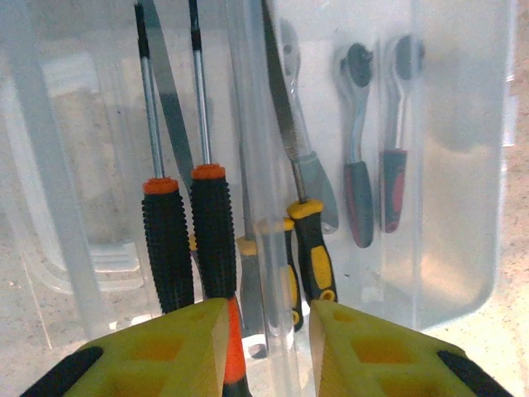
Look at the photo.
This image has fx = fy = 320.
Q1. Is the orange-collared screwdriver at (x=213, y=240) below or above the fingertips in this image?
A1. above

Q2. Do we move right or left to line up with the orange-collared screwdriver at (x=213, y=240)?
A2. left

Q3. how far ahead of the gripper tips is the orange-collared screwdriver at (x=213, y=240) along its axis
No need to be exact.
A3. 2cm

